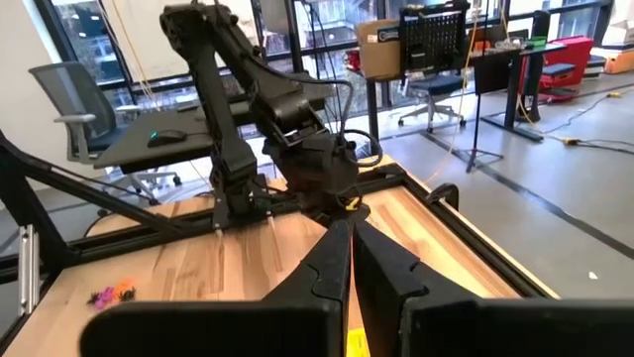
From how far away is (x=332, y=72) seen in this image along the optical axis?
11.559 ft

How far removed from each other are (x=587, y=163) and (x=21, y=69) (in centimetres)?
458.9

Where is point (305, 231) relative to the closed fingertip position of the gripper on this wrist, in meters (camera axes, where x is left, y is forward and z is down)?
(0.046, 0.528, 0.087)

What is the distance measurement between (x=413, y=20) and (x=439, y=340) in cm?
236.7

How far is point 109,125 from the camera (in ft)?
8.647

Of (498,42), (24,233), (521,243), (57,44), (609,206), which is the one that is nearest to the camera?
(24,233)

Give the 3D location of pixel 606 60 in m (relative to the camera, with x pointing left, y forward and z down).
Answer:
(-3.546, 3.978, -1.465)

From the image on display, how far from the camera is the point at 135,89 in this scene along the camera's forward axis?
3.021 m

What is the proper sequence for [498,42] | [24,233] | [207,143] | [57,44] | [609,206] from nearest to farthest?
1. [24,233]
2. [207,143]
3. [609,206]
4. [498,42]
5. [57,44]

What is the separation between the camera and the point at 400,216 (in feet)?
2.097

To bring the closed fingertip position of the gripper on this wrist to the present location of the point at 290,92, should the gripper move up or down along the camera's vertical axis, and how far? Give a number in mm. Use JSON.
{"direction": "up", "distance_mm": 138}

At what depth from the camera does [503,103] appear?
3.669m

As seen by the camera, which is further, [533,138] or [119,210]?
[533,138]

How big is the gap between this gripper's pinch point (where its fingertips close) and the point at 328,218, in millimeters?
390

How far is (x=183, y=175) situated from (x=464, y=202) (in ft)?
8.169

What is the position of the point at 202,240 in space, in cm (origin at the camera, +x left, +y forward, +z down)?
(24.7, 65.4, 12.7)

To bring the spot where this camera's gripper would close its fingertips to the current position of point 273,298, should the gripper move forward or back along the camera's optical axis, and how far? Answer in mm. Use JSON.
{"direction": "back", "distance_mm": 52}

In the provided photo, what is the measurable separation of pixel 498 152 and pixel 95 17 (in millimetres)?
3801

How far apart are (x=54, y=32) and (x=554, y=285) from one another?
13.587 ft

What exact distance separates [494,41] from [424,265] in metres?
3.111

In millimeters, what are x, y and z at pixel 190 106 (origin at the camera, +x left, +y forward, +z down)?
(584, 1408, -315)

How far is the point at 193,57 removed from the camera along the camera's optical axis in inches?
20.63

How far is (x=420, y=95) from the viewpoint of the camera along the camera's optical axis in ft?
11.096

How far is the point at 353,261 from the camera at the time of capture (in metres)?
0.093

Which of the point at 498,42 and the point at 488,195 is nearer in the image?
the point at 488,195

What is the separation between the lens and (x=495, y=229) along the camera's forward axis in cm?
186.6
